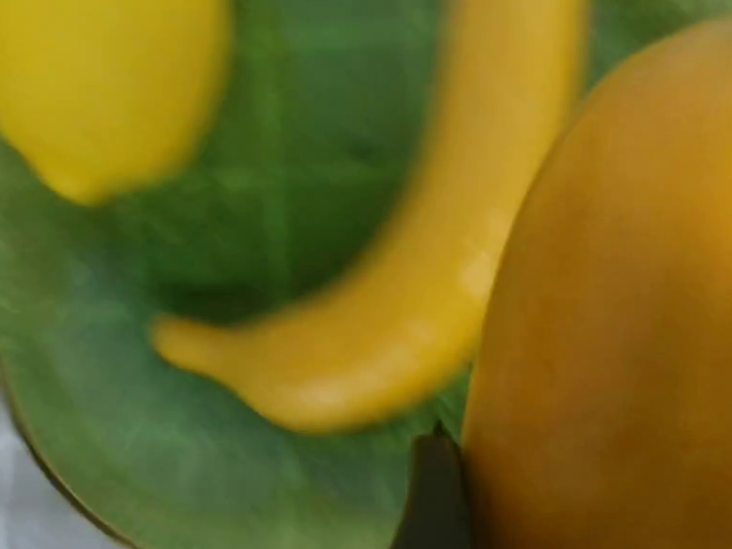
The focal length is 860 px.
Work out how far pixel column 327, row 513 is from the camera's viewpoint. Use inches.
9.2 in
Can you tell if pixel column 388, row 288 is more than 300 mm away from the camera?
no
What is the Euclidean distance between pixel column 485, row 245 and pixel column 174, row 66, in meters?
0.095 m
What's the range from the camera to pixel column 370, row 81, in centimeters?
25.3 cm
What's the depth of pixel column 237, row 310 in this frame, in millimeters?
258 mm
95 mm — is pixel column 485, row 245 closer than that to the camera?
no
